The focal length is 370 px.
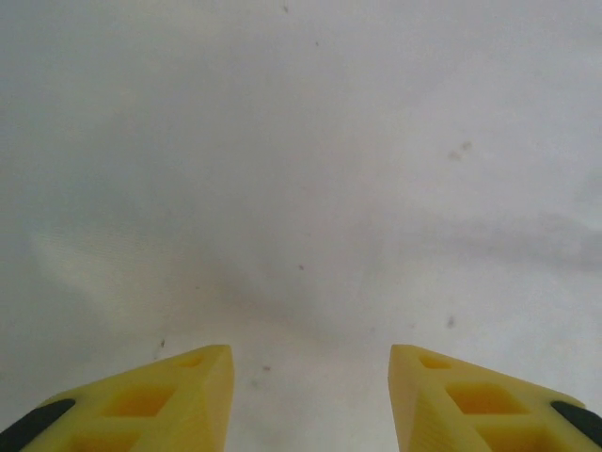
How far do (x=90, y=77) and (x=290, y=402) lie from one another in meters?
0.116

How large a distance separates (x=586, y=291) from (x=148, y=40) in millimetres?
225

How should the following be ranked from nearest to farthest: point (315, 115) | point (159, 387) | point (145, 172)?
1. point (159, 387)
2. point (145, 172)
3. point (315, 115)

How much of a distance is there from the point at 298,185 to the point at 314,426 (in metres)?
0.083

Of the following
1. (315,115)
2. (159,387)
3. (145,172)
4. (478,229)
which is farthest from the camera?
(478,229)

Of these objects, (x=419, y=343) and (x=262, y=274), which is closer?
(x=262, y=274)

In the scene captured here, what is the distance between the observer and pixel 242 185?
117 mm

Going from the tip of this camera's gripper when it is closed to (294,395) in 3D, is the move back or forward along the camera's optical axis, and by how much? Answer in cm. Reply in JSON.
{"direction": "forward", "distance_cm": 3.1}

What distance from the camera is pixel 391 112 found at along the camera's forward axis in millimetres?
141

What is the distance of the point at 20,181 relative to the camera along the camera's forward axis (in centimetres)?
9.4

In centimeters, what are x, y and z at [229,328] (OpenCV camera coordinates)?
(-2.4, 3.2, 11.5)

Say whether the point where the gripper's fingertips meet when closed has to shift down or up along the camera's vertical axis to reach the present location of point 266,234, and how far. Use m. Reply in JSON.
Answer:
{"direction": "up", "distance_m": 0.032}

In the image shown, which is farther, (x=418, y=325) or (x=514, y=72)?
(x=514, y=72)

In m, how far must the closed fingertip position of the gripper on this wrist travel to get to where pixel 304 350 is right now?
0.033

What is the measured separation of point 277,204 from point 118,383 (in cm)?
6.9

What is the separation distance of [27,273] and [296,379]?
0.278 ft

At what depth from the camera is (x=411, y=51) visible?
145 mm

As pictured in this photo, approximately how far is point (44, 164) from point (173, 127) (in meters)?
0.035

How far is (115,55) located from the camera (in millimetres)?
103

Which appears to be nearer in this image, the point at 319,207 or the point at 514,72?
the point at 319,207

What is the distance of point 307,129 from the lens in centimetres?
12.7

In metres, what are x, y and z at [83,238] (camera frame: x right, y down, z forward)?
(-0.061, 0.003, 0.100)

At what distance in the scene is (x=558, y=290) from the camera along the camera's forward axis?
179mm

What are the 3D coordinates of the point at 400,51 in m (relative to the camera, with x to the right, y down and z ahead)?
(0.037, -0.068, 0.143)

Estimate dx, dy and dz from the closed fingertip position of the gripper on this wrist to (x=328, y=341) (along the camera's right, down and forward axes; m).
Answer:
(0.007, 0.005, 0.036)

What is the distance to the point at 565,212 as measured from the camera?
0.182m

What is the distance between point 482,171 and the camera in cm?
15.9
